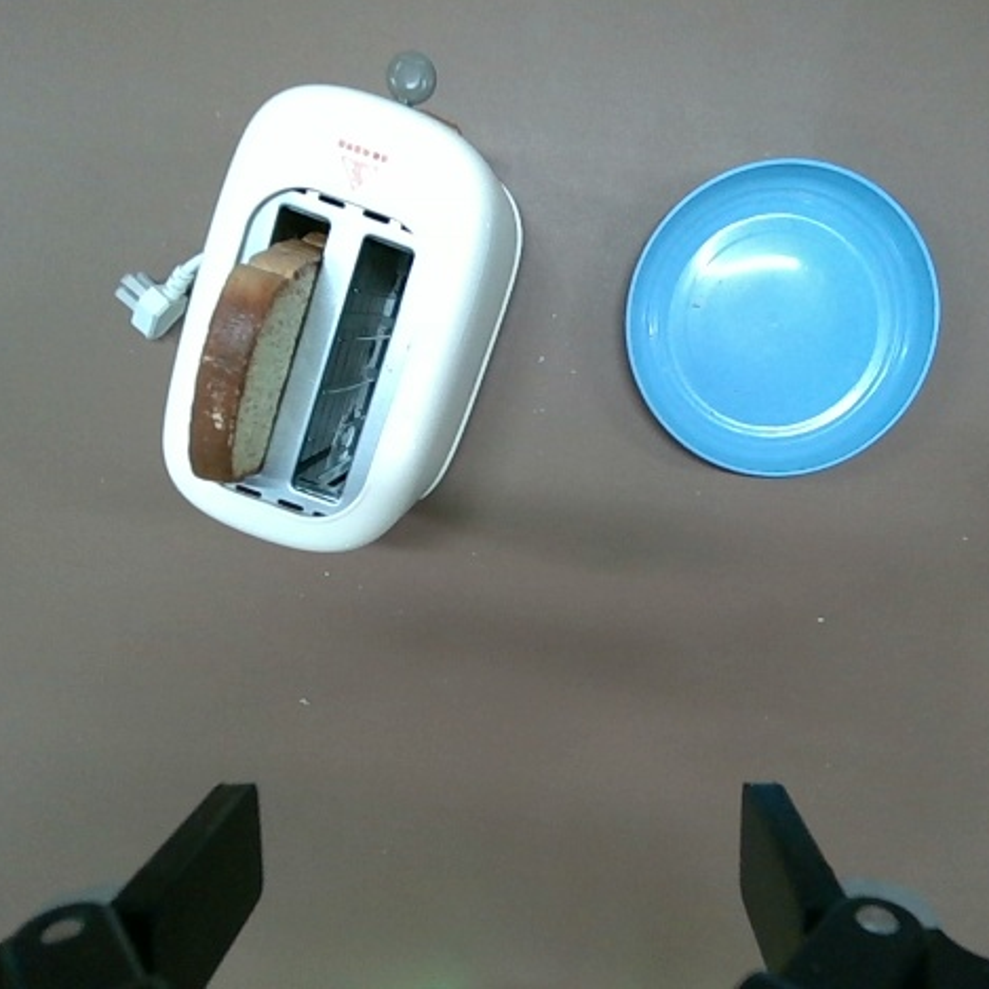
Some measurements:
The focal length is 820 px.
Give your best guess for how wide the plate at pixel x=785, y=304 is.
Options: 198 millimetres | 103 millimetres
198 millimetres
